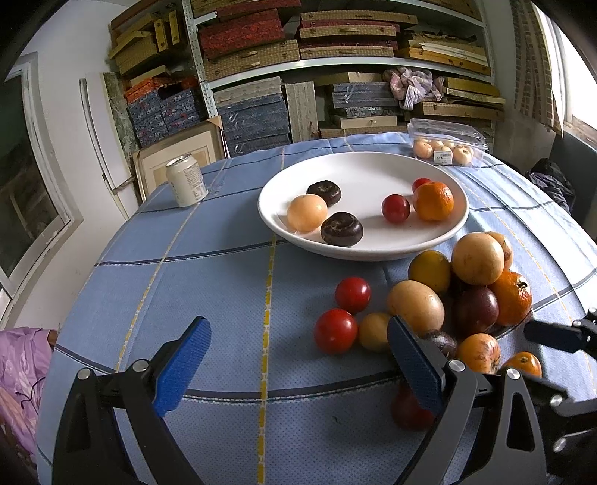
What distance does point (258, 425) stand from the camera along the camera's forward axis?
0.388 feet

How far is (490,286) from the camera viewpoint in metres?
0.128

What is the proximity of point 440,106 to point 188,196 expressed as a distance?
1345 mm

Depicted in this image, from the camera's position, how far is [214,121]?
1061 millimetres

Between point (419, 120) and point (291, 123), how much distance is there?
96.0 cm

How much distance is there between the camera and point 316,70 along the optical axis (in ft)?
3.360

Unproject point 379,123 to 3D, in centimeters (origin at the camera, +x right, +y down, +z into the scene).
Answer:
(46.1, -76.0, 112.2)

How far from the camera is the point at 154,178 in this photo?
1.168 meters

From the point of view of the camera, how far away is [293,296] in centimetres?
19.6

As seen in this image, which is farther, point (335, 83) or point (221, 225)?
point (335, 83)

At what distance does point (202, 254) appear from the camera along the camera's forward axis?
0.264 meters

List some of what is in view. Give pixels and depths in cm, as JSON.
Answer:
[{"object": "white plate", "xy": [358, 254], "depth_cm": 17.4}, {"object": "drink can", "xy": [186, 181], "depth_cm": 35.2}, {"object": "red tomato", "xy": [335, 329], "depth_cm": 13.8}]

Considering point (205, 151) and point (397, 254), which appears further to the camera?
point (205, 151)

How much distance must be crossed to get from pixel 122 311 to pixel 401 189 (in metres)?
0.402

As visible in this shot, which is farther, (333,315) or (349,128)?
(349,128)

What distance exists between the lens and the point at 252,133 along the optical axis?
46.95 inches

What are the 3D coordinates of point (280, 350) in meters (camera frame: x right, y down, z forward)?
(-0.014, 0.072, 0.160)

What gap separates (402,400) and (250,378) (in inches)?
4.08
